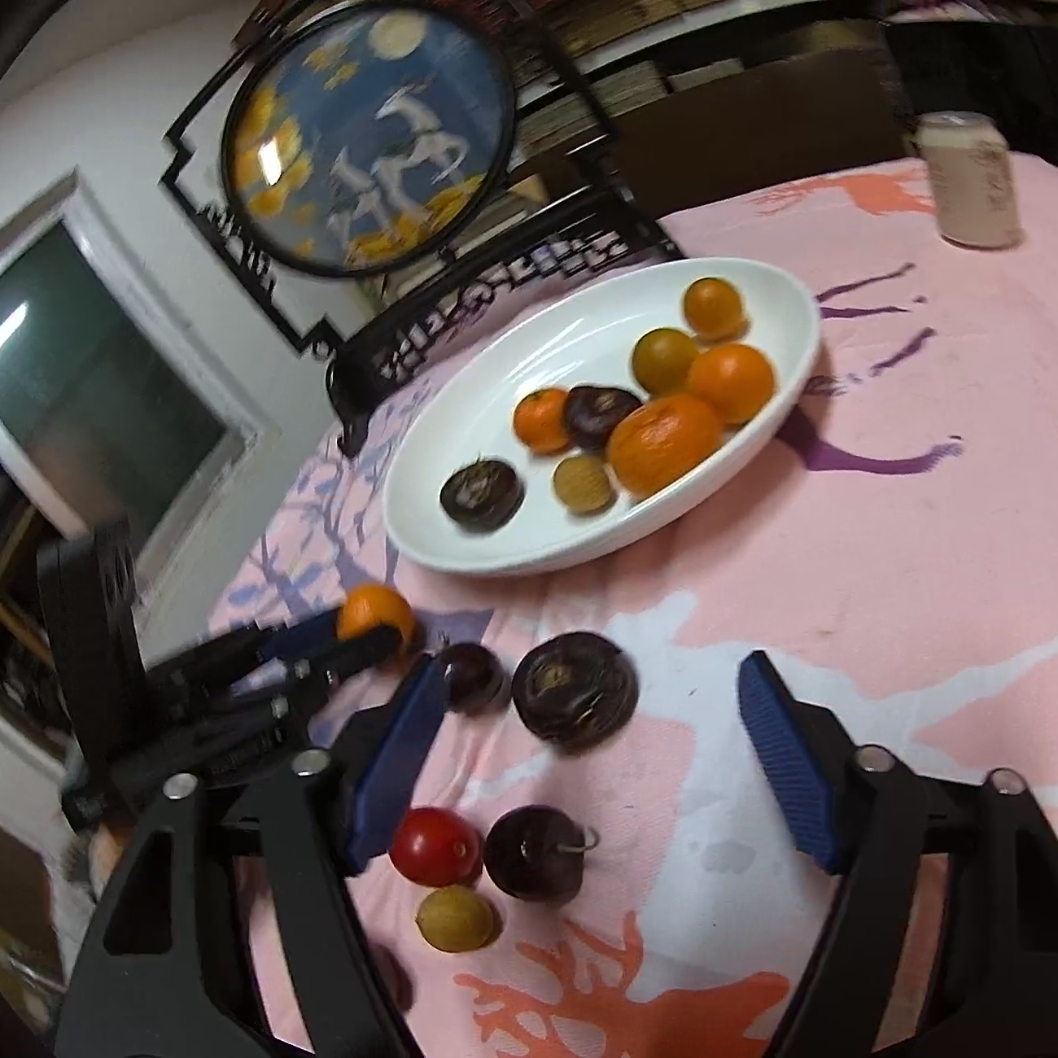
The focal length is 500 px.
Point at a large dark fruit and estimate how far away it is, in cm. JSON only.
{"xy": [574, 688], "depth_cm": 15.2}
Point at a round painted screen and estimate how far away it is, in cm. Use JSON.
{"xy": [371, 131], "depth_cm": 31.9}
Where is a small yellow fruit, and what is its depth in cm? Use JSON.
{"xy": [454, 918], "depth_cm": 11.5}
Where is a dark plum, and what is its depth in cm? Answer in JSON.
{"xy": [473, 674], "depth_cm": 17.2}
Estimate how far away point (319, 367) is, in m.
1.262
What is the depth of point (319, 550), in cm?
37.3
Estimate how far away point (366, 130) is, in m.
0.317
